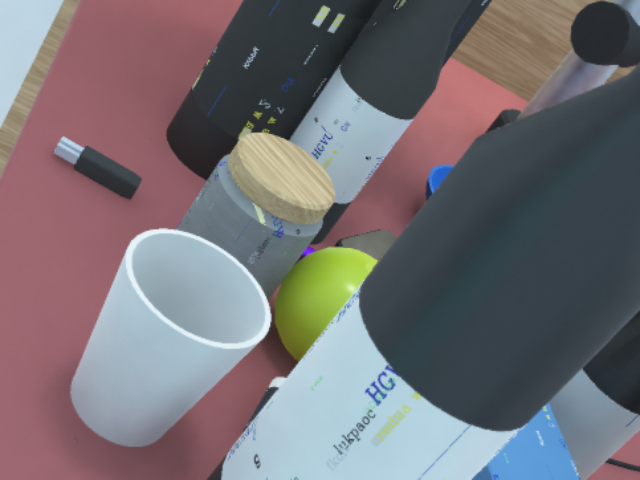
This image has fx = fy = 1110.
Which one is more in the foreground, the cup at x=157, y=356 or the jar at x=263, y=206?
cup

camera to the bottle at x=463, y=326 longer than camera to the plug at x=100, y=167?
no

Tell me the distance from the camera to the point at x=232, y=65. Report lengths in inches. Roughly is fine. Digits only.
29

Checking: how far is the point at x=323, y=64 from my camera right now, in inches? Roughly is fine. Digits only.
28

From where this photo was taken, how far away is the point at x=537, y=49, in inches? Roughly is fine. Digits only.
49

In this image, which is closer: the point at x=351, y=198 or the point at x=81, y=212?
point at x=81, y=212

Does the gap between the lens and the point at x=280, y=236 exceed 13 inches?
yes

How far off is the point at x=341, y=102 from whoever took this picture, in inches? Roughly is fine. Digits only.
28

